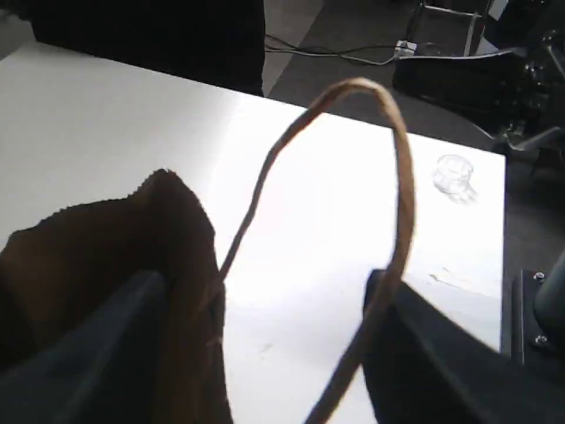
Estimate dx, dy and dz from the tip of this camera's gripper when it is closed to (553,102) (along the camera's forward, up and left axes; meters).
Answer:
(0.167, 0.081, -0.149)

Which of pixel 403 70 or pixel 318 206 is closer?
pixel 403 70

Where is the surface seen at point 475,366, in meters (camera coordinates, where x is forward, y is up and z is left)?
(0.079, -0.022, -0.028)

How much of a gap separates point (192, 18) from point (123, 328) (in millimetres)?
744

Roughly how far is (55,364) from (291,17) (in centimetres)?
266.1

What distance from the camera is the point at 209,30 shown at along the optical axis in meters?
0.778

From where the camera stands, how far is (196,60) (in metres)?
0.807

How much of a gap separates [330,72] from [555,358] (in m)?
1.887

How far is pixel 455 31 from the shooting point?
8.327 ft

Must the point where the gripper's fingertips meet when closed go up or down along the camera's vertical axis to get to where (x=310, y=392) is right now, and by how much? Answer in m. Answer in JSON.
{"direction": "down", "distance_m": 0.118}

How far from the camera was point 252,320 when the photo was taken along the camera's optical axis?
0.469 metres

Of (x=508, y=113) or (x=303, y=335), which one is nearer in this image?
(x=508, y=113)

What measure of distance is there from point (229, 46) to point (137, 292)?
760 millimetres

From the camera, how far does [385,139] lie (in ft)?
2.194

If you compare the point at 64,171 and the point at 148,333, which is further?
the point at 64,171

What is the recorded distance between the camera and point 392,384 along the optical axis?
101mm

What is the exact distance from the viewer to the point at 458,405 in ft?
0.234

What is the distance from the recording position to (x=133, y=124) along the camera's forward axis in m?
0.655

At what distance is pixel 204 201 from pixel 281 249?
0.104m

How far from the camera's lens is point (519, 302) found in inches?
19.09

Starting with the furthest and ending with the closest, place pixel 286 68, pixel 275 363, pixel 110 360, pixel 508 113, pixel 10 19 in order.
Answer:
pixel 286 68, pixel 10 19, pixel 275 363, pixel 508 113, pixel 110 360

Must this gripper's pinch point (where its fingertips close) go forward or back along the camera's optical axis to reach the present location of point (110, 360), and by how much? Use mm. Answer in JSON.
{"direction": "back", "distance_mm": 41}

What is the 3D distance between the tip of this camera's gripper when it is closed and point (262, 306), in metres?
0.362

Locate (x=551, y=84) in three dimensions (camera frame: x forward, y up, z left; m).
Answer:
(0.290, 0.069, -0.144)

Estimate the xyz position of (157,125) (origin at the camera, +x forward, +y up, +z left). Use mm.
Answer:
(656, 108, 157)

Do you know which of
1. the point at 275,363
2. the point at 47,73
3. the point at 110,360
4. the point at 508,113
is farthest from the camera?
the point at 47,73

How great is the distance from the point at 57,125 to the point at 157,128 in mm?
123
